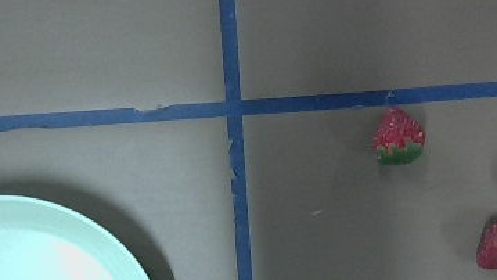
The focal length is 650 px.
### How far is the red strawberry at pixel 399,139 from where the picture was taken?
Its depth is about 0.389 m.

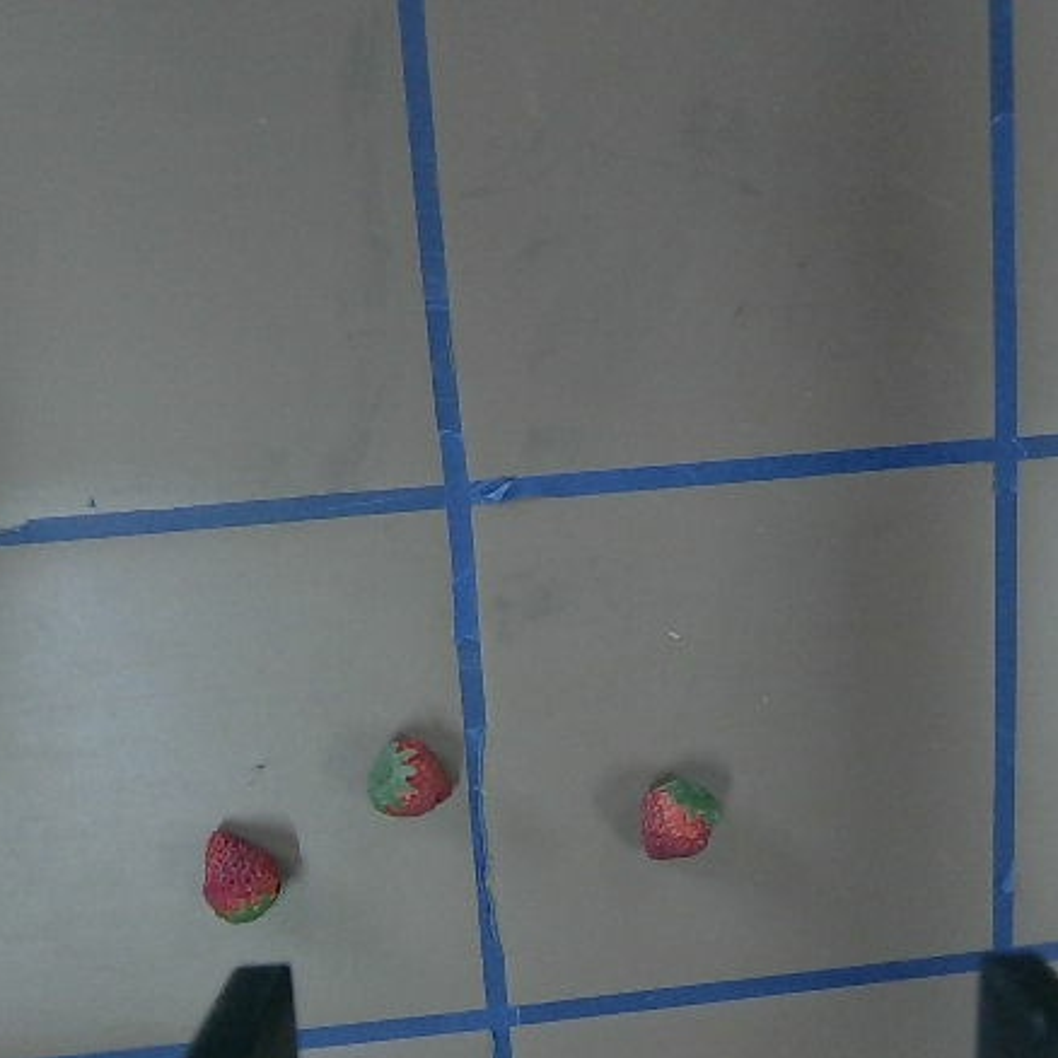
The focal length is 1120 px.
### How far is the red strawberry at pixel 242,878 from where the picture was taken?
Its depth is about 0.457 m.

